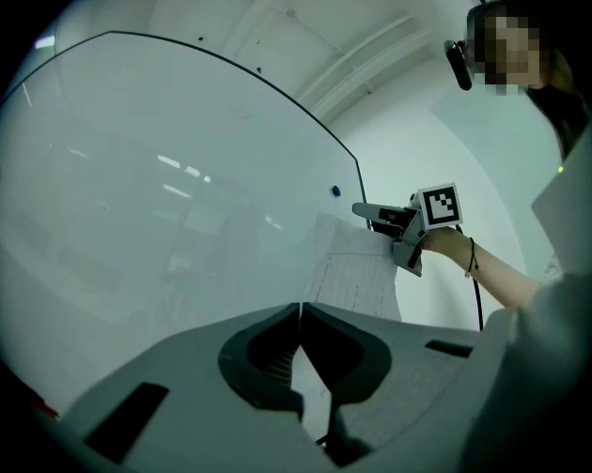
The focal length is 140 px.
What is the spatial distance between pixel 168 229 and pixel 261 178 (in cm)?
14.9

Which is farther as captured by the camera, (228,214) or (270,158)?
(270,158)

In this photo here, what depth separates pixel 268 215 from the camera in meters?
0.204

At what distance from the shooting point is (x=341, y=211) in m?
0.341

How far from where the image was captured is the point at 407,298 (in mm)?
588

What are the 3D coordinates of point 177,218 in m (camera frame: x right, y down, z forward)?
(-0.129, -0.020, 0.127)

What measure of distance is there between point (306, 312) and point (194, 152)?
230 millimetres

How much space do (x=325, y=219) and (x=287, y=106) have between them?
1.215 feet

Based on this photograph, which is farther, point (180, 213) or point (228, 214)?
point (228, 214)

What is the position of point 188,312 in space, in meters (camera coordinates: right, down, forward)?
(-0.108, 0.076, 0.112)

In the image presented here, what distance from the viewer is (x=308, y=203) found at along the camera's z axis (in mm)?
269

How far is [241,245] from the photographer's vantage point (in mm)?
168

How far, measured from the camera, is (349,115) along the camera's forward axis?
1523 millimetres

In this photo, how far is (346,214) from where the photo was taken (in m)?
0.353

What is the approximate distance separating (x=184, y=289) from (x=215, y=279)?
3.4cm

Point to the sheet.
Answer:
(357,277)

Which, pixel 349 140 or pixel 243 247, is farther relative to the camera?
pixel 349 140

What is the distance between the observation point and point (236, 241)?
0.542ft
